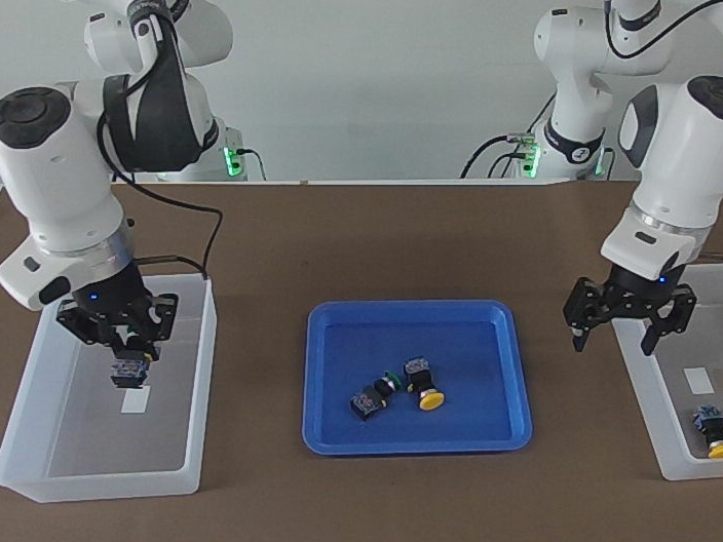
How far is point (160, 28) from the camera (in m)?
0.66
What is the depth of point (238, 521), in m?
0.86
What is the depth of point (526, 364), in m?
1.01
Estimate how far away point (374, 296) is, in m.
1.09
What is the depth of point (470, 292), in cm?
109.8
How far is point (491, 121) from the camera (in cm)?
192.1
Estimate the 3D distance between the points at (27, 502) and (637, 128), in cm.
90.6
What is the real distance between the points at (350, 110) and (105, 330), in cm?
129.2
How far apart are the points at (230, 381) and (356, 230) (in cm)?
37.3
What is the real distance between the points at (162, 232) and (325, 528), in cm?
63.0
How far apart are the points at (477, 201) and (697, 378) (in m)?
0.51
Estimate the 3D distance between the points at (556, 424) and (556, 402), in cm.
3.7
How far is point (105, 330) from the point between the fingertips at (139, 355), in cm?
7.9
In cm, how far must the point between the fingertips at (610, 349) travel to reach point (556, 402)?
18.4
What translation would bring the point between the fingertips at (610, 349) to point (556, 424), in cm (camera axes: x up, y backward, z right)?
-12.3, -13.4, -3.5
